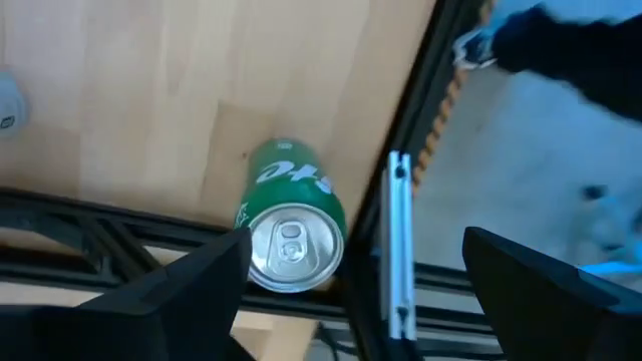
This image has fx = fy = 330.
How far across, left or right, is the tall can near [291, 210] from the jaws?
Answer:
That's 2.8 centimeters left.
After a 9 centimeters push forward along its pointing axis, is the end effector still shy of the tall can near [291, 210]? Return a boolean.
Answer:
False
